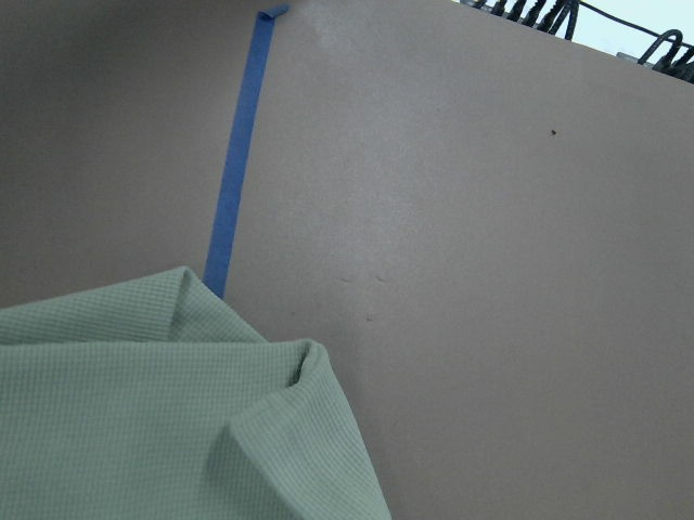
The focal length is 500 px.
### Checking: how far is the point at (x=58, y=90) from my camera right now? Answer in a sentence.
It's 9.0 inches away.

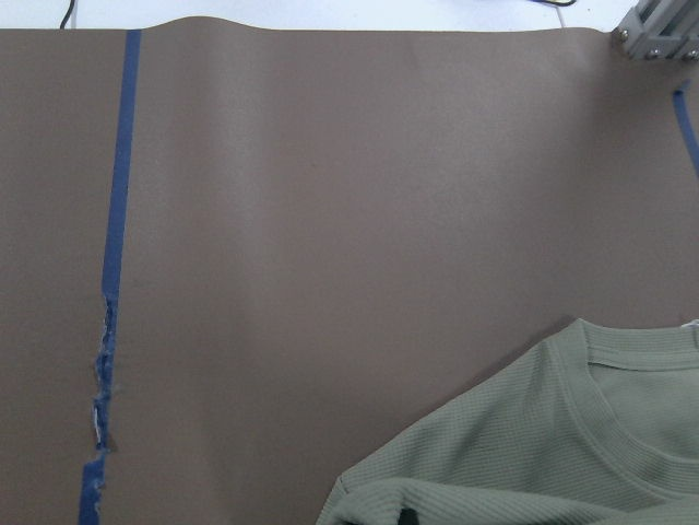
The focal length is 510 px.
### Checking: how far is the point at (x=383, y=104) from my camera right now? Answer in a sentence.
It's 14.1 inches away.

